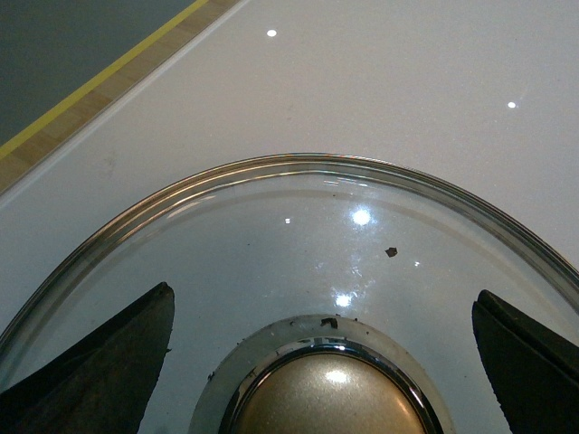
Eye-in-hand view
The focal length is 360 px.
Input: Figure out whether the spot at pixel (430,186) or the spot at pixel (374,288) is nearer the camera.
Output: spot at pixel (374,288)
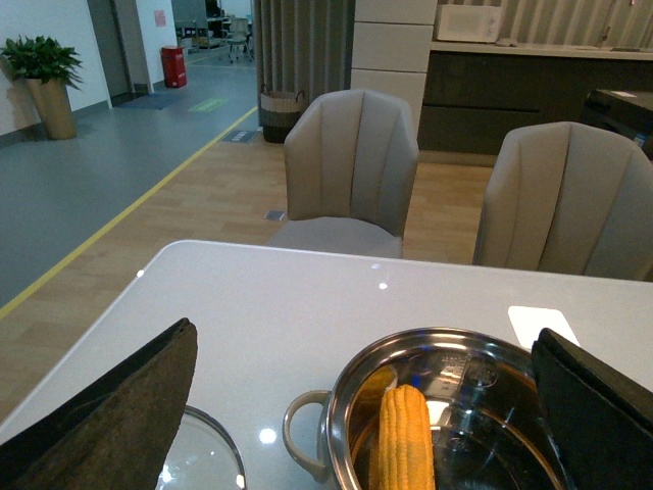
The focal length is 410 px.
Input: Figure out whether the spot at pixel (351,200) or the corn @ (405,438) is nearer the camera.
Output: corn @ (405,438)
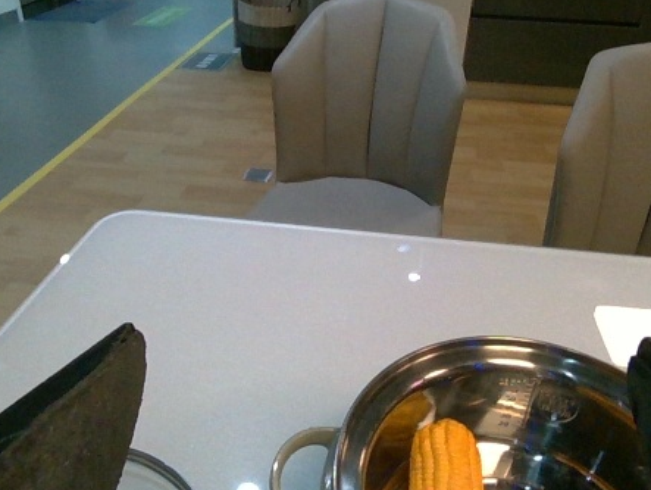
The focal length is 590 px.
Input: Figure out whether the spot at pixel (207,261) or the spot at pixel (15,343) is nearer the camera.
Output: spot at pixel (15,343)
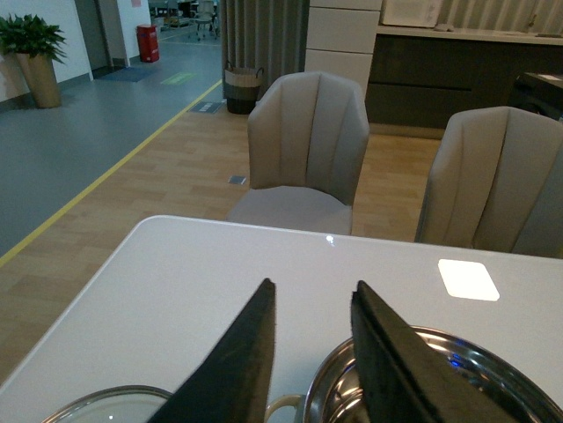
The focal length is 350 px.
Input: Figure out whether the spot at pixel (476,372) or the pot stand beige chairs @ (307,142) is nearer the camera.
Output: spot at pixel (476,372)
